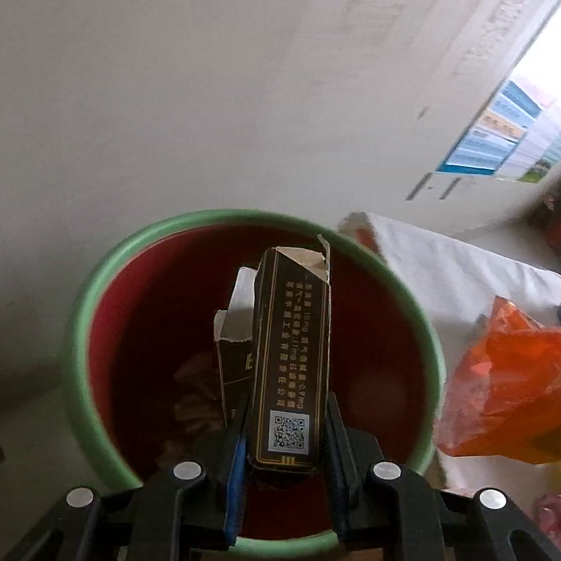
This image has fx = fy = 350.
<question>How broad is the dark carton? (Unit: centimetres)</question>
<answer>2.2 cm</answer>
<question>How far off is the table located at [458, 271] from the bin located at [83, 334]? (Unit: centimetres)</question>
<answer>38.5 cm</answer>
